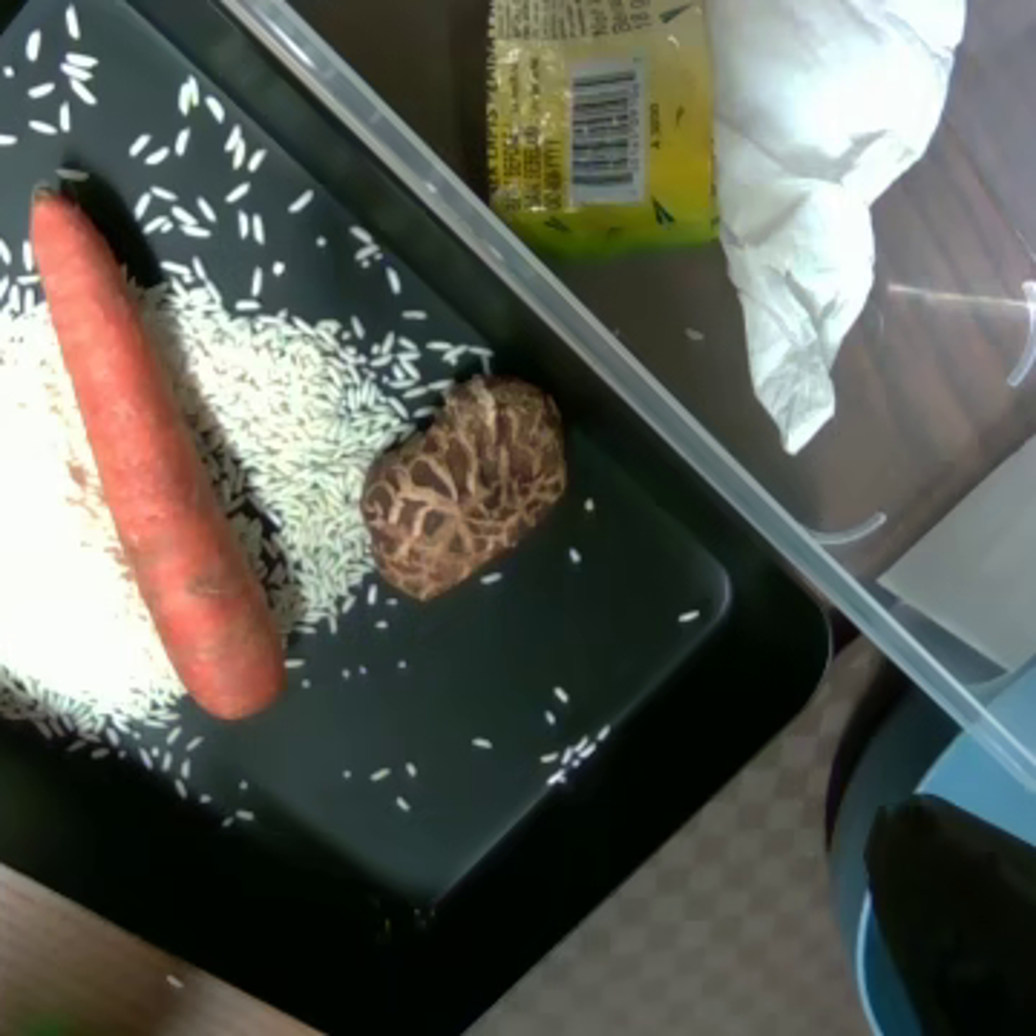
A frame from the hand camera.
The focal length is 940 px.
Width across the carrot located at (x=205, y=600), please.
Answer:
23mm
